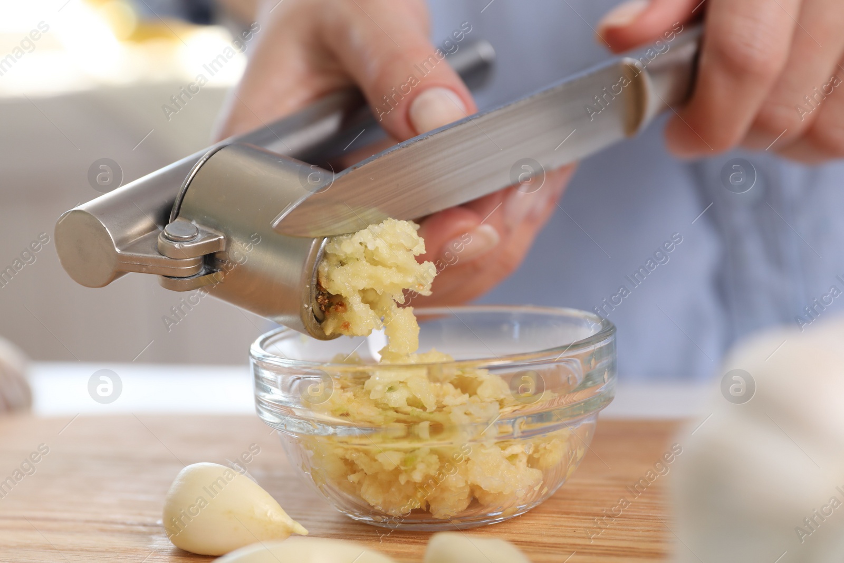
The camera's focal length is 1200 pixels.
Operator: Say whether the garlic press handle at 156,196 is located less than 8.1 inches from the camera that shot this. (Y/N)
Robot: N
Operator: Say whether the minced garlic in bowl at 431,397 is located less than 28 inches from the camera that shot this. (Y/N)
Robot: Y
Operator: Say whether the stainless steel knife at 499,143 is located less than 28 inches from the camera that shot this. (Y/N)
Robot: Y
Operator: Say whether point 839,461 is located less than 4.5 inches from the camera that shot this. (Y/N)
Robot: N
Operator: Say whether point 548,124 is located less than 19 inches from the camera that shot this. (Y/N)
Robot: Y
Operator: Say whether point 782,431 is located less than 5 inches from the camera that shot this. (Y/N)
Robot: N
